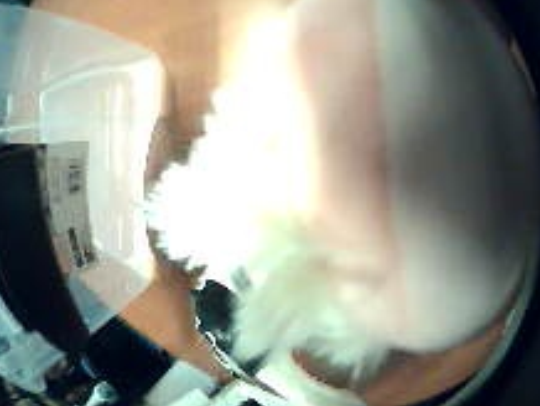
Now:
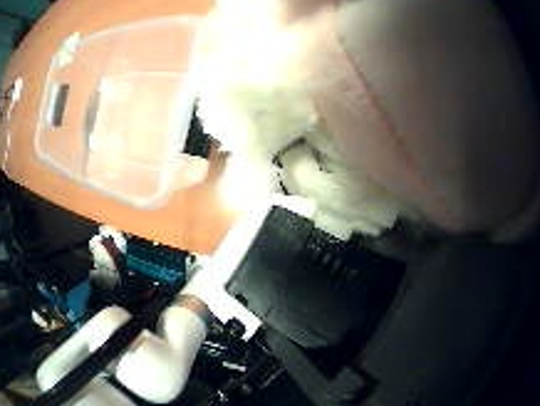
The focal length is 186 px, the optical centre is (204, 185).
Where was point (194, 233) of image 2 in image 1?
[162, 335]
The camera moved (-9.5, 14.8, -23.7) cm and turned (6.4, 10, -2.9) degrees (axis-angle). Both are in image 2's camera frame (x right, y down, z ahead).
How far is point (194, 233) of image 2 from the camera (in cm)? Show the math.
Same point in image 1: (162, 335)
Lens distortion: too large to triangulate
Depth by eye ≈ 43.7 cm
